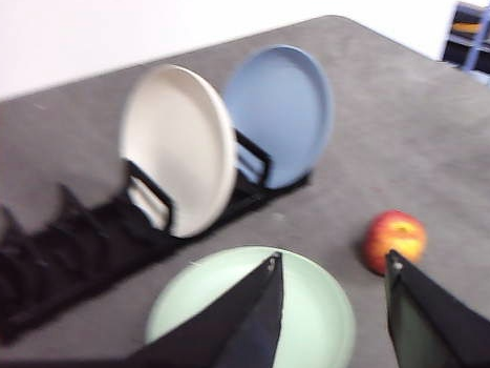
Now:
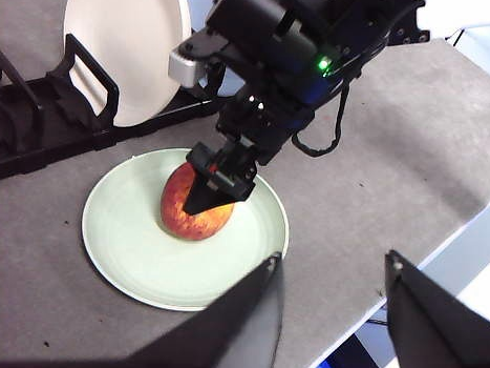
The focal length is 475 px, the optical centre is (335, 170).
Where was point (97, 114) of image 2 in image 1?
[157, 227]
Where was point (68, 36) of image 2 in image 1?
[126, 160]
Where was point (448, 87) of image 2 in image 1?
out of view
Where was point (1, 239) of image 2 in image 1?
hidden
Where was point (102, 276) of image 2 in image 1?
out of view
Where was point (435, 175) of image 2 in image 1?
out of view
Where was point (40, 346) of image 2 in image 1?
out of view
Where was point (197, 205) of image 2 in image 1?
hidden
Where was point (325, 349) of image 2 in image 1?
out of view
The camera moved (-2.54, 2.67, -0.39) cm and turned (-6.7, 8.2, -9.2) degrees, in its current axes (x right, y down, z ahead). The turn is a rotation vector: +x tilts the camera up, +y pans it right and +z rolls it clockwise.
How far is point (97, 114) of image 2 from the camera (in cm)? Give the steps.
Same point in image 1: (157, 227)
Lens distortion: small
Corrected for the turn = (157, 227) rotated by (6.7, -8.2, 9.2) degrees = (73, 137)
Disparity in x = 73 - 97 = -24 px
Pixels from centre = 73 - 335 = -262 px
Depth = (focal length * move right - pixels from centre * move ahead) / disparity = (475 * (-2.54) - (-262) * (-0.39)) / (-24) = (-1206.5 - 102.18) / (-24) = -1308.68 / (-24) = 54.5 cm
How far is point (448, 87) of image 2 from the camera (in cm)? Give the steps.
Same point in image 1: out of view, so can't triangulate
Estimated depth ~ 91.3 cm
